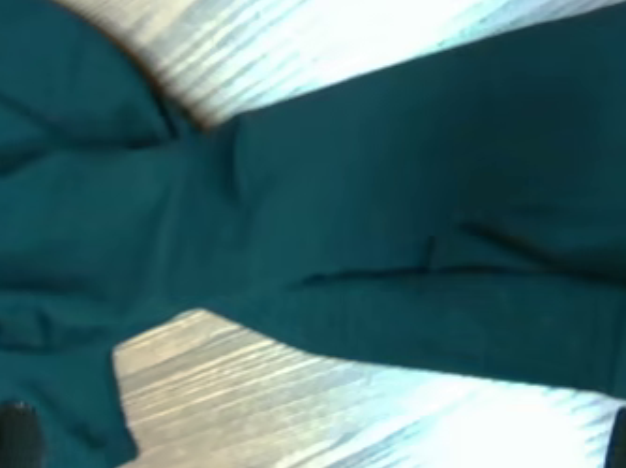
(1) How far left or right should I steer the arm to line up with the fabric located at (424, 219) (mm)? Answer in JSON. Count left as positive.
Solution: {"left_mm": -55}
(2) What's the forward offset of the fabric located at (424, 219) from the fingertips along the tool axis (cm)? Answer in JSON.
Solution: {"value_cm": 23.9}
